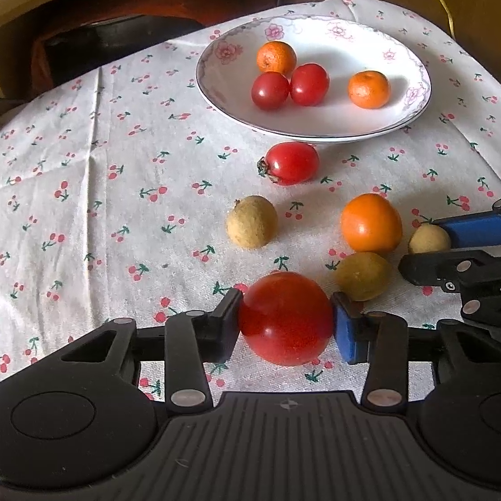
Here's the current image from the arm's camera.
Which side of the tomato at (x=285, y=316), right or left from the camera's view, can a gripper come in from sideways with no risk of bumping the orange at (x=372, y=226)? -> left
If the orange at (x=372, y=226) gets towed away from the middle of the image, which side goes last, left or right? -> left
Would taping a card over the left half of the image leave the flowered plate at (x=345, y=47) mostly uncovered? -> yes
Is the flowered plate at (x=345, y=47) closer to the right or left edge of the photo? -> right
